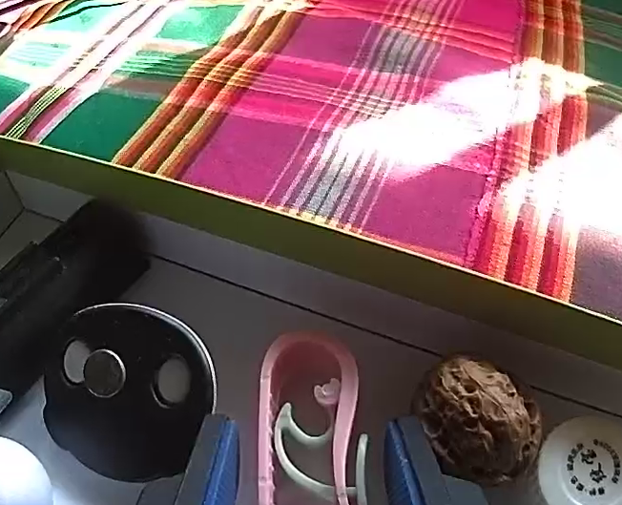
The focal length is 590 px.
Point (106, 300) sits 15.3cm from the camera.
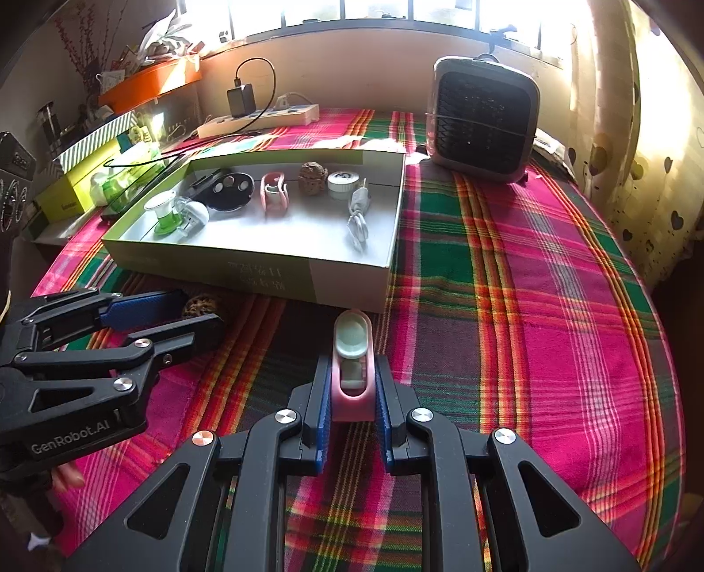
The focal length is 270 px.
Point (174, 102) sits 43.4cm from the camera.
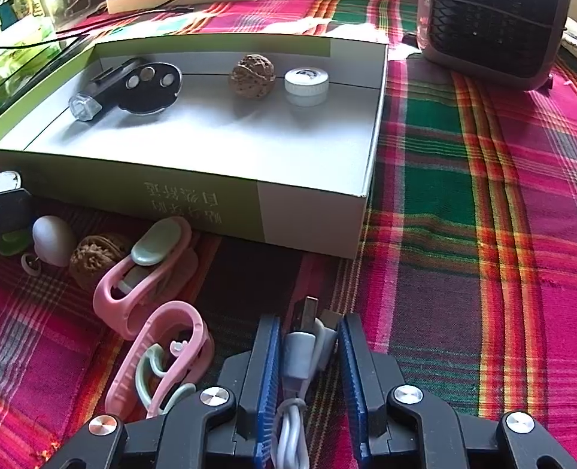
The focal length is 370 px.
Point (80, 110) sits 22.1cm from the camera.
